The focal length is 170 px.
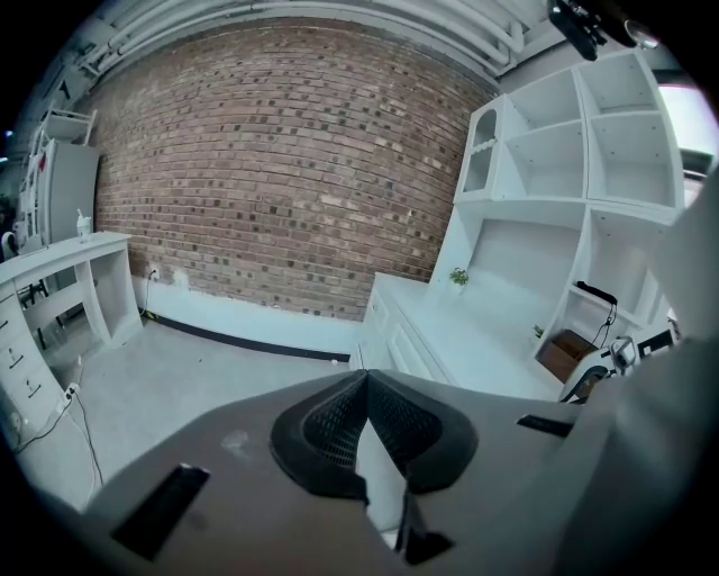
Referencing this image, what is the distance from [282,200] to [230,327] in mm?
921

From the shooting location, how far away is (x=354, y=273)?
1050 mm

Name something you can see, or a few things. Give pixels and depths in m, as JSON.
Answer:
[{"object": "brick wall", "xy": [281, 169], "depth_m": 0.766}]

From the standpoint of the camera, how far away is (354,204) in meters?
0.901

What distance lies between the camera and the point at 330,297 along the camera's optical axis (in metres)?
1.083

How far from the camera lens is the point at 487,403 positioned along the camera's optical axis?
0.055 meters

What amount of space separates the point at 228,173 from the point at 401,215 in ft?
3.452

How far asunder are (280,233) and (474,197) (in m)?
1.048

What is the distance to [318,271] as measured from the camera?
101.2 cm

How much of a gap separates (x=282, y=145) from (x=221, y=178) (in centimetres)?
40.2

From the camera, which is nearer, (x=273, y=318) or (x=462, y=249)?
(x=462, y=249)

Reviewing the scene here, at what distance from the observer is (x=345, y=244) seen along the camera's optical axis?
0.977m

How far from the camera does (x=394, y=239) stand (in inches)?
39.74

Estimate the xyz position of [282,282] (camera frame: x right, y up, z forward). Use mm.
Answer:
(-501, 31, 1000)

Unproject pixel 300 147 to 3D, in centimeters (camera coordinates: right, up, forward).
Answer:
(-33.9, 76.0, 73.8)

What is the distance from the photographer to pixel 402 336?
1.682ft

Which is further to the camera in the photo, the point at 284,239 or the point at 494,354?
the point at 284,239
